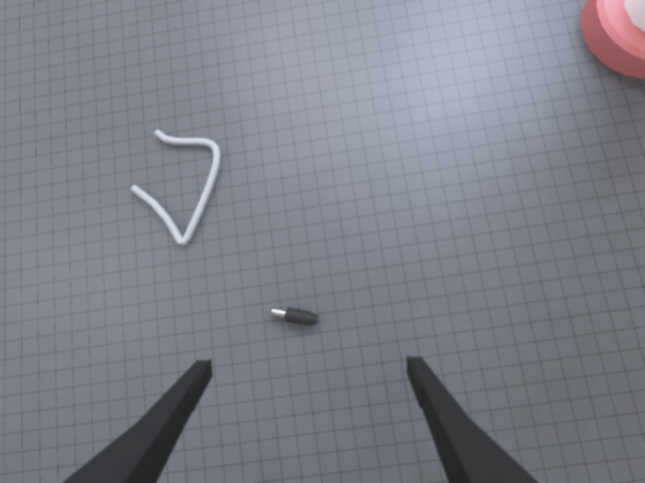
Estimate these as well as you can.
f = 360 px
**How far is the plug seen at (295, 316) from where the picture was taken? Report lengths in millimeters.**
242

**depth of point (331, 179)
Report lengths in millimeters.**
266

**between point (32, 27) and point (270, 350) which is further from camera**
point (32, 27)

**how far away is point (402, 260) from the camera in this shot
Report lengths in millimeters.**
253

**Estimate how far from the lens point (163, 275) is. Report lengths in millimeters.**
263

**How far from the camera would you say point (39, 226) is? Report lengths in millimeters.**
275

**For the log: distance between point (331, 179) and the plug seen at (295, 316)? Report lengths in millimeters.**
103

**Can you tell how far point (393, 121) is from the camera? Report lengths in millimeters.**
269

